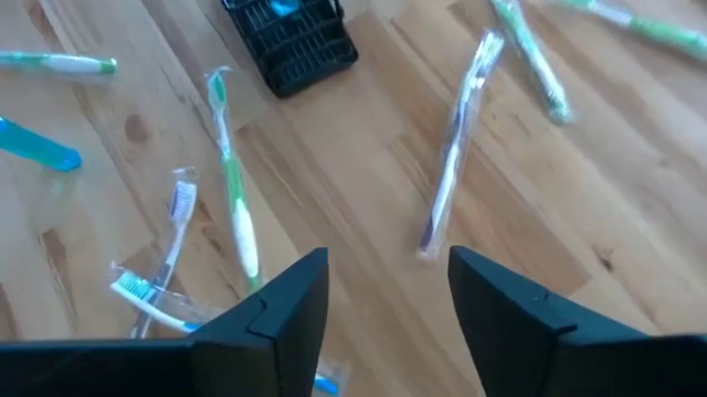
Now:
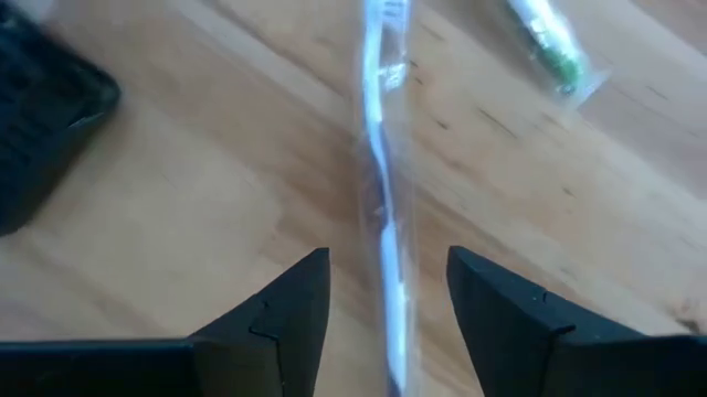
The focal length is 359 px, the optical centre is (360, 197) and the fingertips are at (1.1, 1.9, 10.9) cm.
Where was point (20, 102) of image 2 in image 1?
[323, 46]
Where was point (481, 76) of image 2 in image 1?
[518, 102]
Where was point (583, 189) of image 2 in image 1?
[559, 168]
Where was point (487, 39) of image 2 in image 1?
[524, 86]
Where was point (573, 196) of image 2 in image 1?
[553, 170]
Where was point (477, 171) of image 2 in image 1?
[506, 144]
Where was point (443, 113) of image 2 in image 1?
[496, 112]
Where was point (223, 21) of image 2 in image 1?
[409, 48]
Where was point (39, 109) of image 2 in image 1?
[327, 52]
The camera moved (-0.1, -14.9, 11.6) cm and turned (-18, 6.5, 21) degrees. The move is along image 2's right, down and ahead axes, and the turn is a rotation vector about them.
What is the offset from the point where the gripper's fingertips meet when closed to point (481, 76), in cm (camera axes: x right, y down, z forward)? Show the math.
In image 1: (518, 102)
Lens distortion: small
Corrected for the turn = (518, 102) rotated by (18, -6.5, -21) degrees = (423, -79)
Parallax in y = -79 - 76 = -155 px
Pixels from centre = -79 - 197 = -276 px
Depth = (focal length · move down - pixels from centre · move ahead) / parallax = (359 · (-14.9) - (-276) · 11.6) / (-155) = (-5349.1 - (-3201.6)) / (-155) = -2147.5 / (-155) = 13.9 cm
Right of the camera = (x - centre x) · depth / focal length = (481 - 360) · 13.9 / 359 = 4.7 cm
Down from the camera = (y - centre y) · depth / focal length = (76 - 197) · 13.9 / 359 = -4.7 cm
From the fingertips = (right, down, depth) - fingertips = (4.7, -4.7, 13.9) - (1.1, 1.9, 10.9) = (3.6, -6.6, 3.0) cm
Between the fingers? no
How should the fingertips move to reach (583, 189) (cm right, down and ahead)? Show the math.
In image 1: (559, 168)
Lens distortion: small
Corrected for the turn = (559, 168) rotated by (18, -6.5, -21) degrees = (482, -14)
Parallax in y = -14 - 189 = -203 px
Pixels from centre = -14 - 197 = -211 px
Depth = (focal length · move down - pixels from centre · move ahead) / parallax = (359 · (-14.9) - (-211) · 11.6) / (-203) = (-5349.1 - (-2447.6)) / (-203) = -2901.5 / (-203) = 14.3 cm
Right of the camera = (x - centre x) · depth / focal length = (583 - 360) · 14.3 / 359 = 8.9 cm
Down from the camera = (y - centre y) · depth / focal length = (189 - 197) · 14.3 / 359 = -0.3 cm
From the fingertips = (right, down, depth) - fingertips = (8.9, -0.3, 14.3) - (1.1, 1.9, 10.9) = (7.8, -2.2, 3.4) cm
Between the fingers? no
